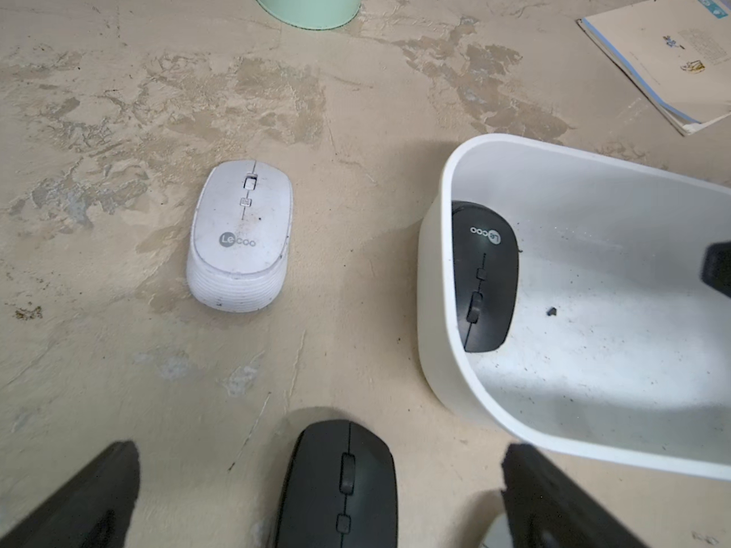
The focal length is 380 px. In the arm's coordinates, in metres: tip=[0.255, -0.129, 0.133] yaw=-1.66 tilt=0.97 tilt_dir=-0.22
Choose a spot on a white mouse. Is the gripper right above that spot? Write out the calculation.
White mouse: at (240, 234)
Spot straight below the gripper: (286, 461)
Gap right in the image ~ -0.032 m
Gap up in the image ~ 0.106 m
Image right, in the arm's axes = (cos(yaw), sin(yaw)) = (cos(-1.66), sin(-1.66)) = (-0.089, -0.996)
Image up, in the arm's axes = (-sin(yaw), cos(yaw)) = (0.996, -0.089)
Move = gap right * image right + gap up * image up = -0.032 * (-0.089, -0.996) + 0.106 * (0.996, -0.089) = (0.108, 0.022) m
Goal = tip + move = (0.255, -0.129) + (0.108, 0.022) = (0.363, -0.107) m
Length of the move = sqrt(0.108**2 + 0.022**2) = 0.110 m
Lined up (within 0.02 m)? 0.110 >= 0.02, so no
